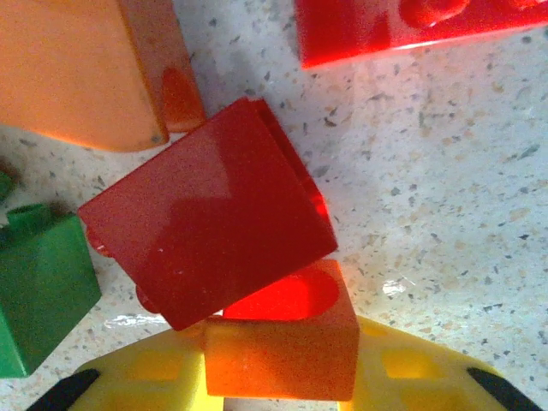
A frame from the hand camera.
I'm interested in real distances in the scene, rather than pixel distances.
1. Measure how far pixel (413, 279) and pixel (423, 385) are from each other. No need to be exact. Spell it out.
Four centimetres.
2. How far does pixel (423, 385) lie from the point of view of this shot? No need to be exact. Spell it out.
Six centimetres.
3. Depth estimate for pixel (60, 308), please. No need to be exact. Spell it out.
Nine centimetres.
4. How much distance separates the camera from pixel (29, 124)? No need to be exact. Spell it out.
Six centimetres.
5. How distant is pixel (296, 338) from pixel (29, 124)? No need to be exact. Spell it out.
Six centimetres.
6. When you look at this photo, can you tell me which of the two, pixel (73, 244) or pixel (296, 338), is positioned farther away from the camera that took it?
Pixel (73, 244).
